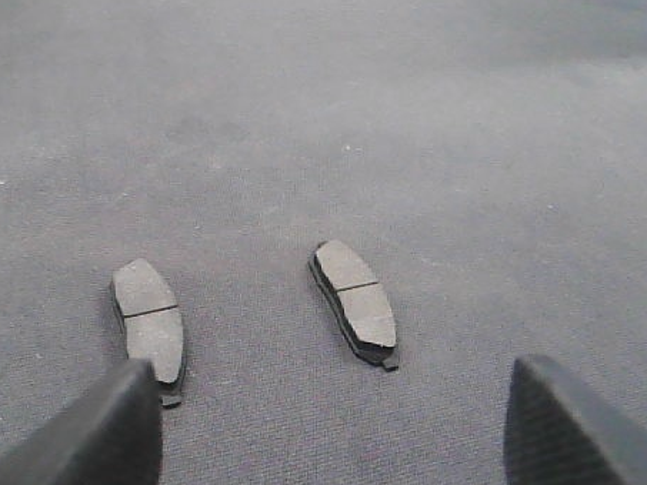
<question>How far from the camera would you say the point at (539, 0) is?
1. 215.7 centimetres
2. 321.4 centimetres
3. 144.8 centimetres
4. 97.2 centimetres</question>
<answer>4</answer>
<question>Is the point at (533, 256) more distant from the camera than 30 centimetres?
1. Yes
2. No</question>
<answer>1</answer>
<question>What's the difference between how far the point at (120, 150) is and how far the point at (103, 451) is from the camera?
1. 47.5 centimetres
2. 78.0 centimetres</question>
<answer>1</answer>
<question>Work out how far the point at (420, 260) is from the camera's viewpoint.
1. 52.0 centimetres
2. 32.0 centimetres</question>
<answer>1</answer>
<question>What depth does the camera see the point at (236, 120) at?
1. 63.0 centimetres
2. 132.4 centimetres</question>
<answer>1</answer>
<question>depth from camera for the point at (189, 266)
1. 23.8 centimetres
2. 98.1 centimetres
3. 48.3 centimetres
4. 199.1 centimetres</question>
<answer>3</answer>
